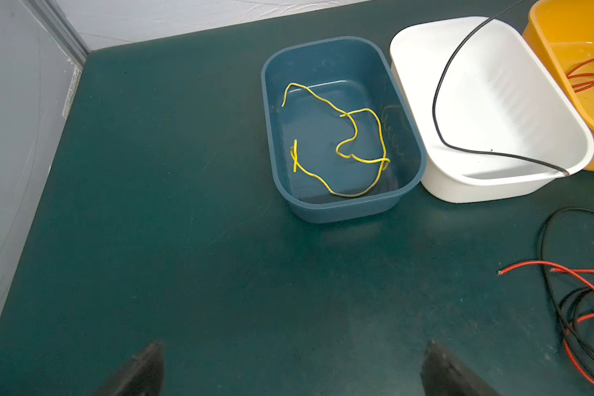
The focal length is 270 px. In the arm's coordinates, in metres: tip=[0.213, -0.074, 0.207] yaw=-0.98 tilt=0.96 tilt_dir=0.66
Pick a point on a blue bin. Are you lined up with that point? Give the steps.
Blue bin: pixel (342, 66)
Where the gripper would land, going straight down: (309, 362)
Offset right in the image ≈ 0.067 m
Offset up in the image ≈ 0.366 m
Image right, in the arm's axes = (cos(yaw), sin(yaw)) = (cos(-0.98), sin(-0.98)) = (0.557, -0.830)
Image up, in the arm's axes = (-sin(yaw), cos(yaw)) = (0.830, 0.557)
Move = offset right * image right + offset up * image up = 0.067 * (0.557, -0.830) + 0.366 * (0.830, 0.557) = (0.341, 0.148) m
New position = tip + move = (0.213, -0.074) + (0.341, 0.148) = (0.554, 0.074) m
Length of the move = sqrt(0.341^2 + 0.148^2) = 0.372 m
Lined up (within 0.02 m)? 0.372 >= 0.02, so no
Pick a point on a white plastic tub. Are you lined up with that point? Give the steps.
White plastic tub: pixel (505, 108)
Where the gripper would land, going straight down: (309, 362)
Offset right in the image ≈ 0.280 m
Offset up in the image ≈ 0.282 m
Image right, in the arm's axes = (cos(yaw), sin(yaw)) = (cos(-0.98), sin(-0.98)) = (0.557, -0.830)
Image up, in the arm's axes = (-sin(yaw), cos(yaw)) = (0.830, 0.557)
Move = offset right * image right + offset up * image up = 0.280 * (0.557, -0.830) + 0.282 * (0.830, 0.557) = (0.390, -0.075) m
New position = tip + move = (0.213, -0.074) + (0.390, -0.075) = (0.603, -0.149) m
Length of the move = sqrt(0.390^2 + (-0.075)^2) = 0.397 m
Lined up (within 0.02 m)? 0.397 >= 0.02, so no
